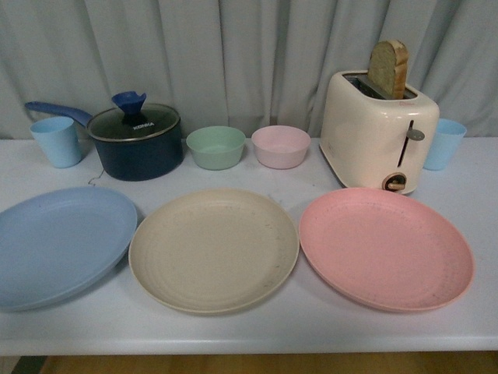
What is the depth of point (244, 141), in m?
0.614
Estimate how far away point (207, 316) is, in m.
0.355
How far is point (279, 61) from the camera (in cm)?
59.6
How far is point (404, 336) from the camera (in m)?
0.346
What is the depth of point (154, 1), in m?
0.521
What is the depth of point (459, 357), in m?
0.975
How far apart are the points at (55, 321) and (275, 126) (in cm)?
51.9
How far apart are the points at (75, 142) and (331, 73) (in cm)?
52.3
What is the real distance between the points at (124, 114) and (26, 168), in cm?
23.0
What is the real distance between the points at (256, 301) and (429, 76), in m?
0.567
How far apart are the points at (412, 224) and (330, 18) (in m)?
0.384
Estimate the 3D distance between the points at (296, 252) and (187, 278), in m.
0.146
